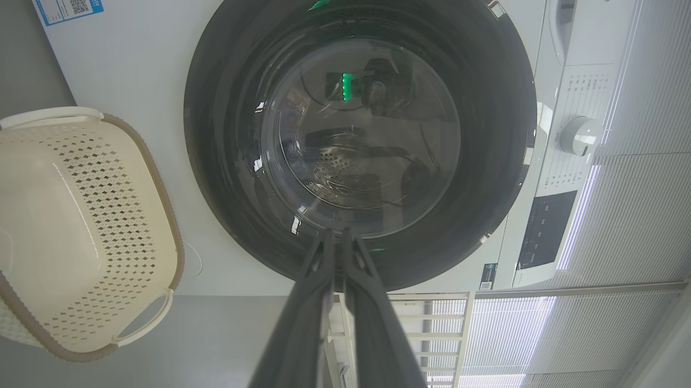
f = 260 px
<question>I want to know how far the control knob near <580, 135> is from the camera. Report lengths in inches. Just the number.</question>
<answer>16</answer>
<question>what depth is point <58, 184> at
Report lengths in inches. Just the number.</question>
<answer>15</answer>
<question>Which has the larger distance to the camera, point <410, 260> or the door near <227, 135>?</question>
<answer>point <410, 260></answer>
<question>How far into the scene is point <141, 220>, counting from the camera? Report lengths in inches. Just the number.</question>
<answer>17</answer>
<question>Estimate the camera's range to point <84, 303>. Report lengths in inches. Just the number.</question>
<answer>15</answer>
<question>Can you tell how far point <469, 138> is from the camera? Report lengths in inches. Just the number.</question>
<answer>15</answer>
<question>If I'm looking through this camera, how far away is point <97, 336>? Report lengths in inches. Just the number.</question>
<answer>13</answer>
